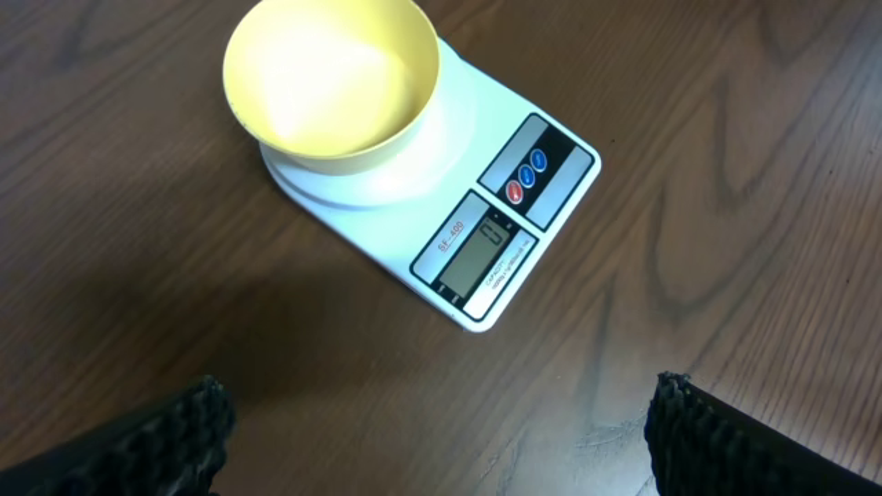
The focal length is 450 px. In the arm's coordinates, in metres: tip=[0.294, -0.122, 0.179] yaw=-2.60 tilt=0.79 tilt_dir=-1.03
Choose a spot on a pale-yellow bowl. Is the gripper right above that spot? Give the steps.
Pale-yellow bowl: pixel (332, 75)
Going straight down, the gripper lands at: (441, 404)
Gap right in the picture ≈ -0.071 m
Gap up in the picture ≈ 0.199 m
Picture right, in the arm's axes = (cos(yaw), sin(yaw)) = (cos(-2.60), sin(-2.60)) = (-0.857, -0.516)
Picture up, in the arm's axes = (-sin(yaw), cos(yaw)) = (0.516, -0.857)
Move = gap right × picture right + gap up × picture up = -0.071 × (-0.857, -0.516) + 0.199 × (0.516, -0.857) = (0.164, -0.134) m
New position = tip + move = (0.294, -0.122) + (0.164, -0.134) = (0.458, -0.256) m
Length of the move = √(0.164² + (-0.134)²) = 0.212 m
Lined up (within 0.02 m)? 0.212 ≥ 0.02, so no
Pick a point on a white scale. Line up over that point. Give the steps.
White scale: pixel (489, 228)
Going straight down, the gripper lands at: (441, 404)
Gap right in the picture ≈ 0.029 m
Gap up in the picture ≈ 0.107 m
Picture right, in the arm's axes = (cos(yaw), sin(yaw)) = (cos(-2.60), sin(-2.60)) = (-0.857, -0.516)
Picture up, in the arm's axes = (-sin(yaw), cos(yaw)) = (0.516, -0.857)
Move = gap right × picture right + gap up × picture up = 0.029 × (-0.857, -0.516) + 0.107 × (0.516, -0.857) = (0.030, -0.107) m
New position = tip + move = (0.294, -0.122) + (0.030, -0.107) = (0.324, -0.229) m
Length of the move = √(0.030² + (-0.107)²) = 0.111 m
Lined up already (within 0.02 m)? 0.111 ≥ 0.02, so no
